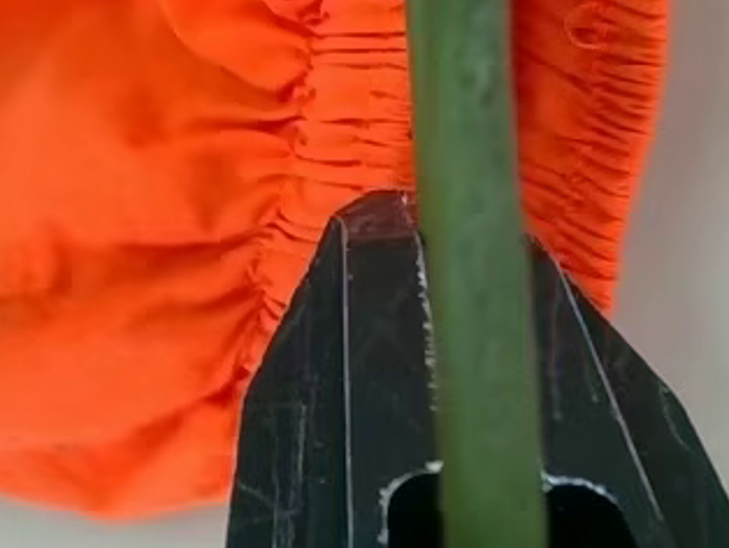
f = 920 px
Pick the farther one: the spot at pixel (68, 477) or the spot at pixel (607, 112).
the spot at pixel (68, 477)
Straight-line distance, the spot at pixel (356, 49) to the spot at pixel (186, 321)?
4.4 centimetres
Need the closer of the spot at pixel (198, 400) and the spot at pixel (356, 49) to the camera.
the spot at pixel (356, 49)
